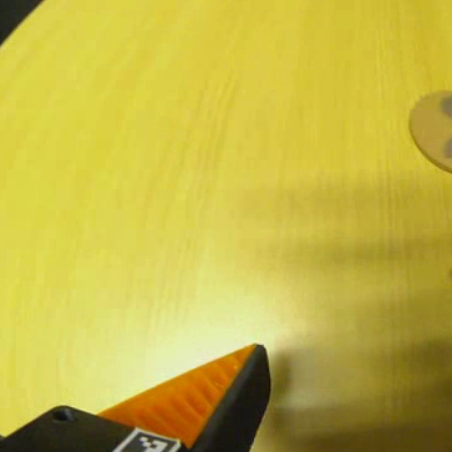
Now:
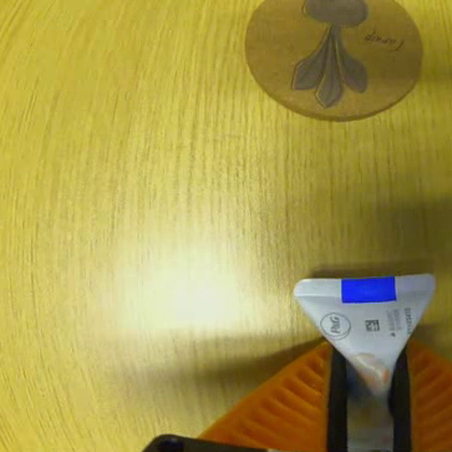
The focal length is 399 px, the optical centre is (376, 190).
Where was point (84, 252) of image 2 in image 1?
[315, 249]
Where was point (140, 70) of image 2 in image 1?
[345, 140]
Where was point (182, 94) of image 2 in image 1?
[377, 156]
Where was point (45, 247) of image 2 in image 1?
[281, 246]
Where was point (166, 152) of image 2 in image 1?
[373, 190]
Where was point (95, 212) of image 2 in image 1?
[324, 224]
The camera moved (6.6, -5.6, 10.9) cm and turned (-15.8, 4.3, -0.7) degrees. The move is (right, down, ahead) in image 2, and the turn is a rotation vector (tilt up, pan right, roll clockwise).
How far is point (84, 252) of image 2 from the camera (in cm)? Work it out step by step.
Match in image 1: (315, 249)
Lens distortion: too large to triangulate
Depth by eye ~ 13.3 cm
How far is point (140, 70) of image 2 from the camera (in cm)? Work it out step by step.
Match in image 1: (345, 140)
Lens distortion: too large to triangulate
Depth by eye ~ 15.1 cm
